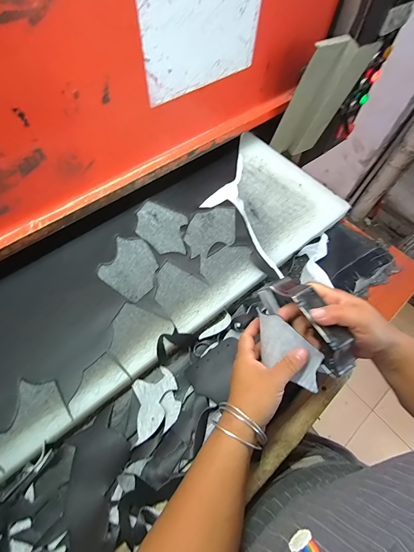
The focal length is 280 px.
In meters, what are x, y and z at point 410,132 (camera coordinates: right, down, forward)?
(1.078, -0.763, 1.473)

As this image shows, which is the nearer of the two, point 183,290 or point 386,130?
point 183,290

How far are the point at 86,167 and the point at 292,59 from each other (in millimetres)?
498

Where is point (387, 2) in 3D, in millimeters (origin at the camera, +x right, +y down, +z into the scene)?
(400, -606, 617)

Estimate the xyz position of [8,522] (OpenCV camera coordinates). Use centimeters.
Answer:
(-25.4, 31.6, 35.6)

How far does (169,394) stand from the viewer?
1.427 ft

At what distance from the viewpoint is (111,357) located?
1.426 feet

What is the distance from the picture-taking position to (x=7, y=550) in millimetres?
336

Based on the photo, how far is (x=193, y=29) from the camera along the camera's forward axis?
17.13 inches

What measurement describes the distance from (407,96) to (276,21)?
1.295m

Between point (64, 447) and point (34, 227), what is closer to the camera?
point (64, 447)

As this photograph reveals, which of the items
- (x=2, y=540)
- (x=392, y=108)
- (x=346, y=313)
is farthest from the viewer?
(x=392, y=108)

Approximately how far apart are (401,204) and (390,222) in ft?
0.486

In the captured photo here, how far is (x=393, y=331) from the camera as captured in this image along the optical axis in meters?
0.330

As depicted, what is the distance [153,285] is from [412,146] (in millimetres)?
1730

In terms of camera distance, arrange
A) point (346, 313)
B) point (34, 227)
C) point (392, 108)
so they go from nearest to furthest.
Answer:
point (346, 313) → point (34, 227) → point (392, 108)

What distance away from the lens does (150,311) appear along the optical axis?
47.5 centimetres

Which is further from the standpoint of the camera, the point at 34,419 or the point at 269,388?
the point at 34,419

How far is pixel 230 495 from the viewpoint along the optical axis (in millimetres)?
265

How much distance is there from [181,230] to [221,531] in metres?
0.454

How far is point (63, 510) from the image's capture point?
14.09 inches

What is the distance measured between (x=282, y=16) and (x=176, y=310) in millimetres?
584

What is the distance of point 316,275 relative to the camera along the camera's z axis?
0.523 metres
